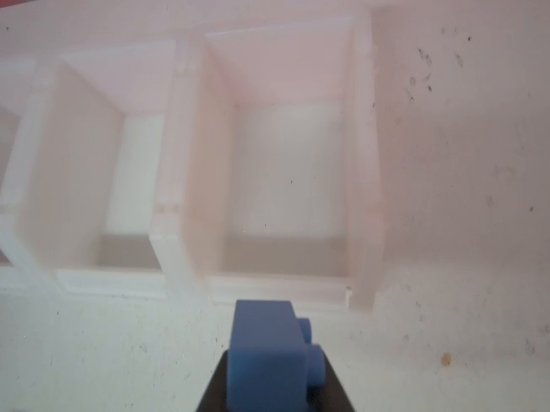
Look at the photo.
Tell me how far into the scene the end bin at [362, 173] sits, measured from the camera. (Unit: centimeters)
Looks like 15.4 centimetres.
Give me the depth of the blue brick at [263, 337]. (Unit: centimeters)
7.4 centimetres from the camera.
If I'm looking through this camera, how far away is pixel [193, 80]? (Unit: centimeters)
Maybe 18.7 centimetres.
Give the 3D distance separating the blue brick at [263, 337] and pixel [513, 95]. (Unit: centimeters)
approx 27.0 centimetres
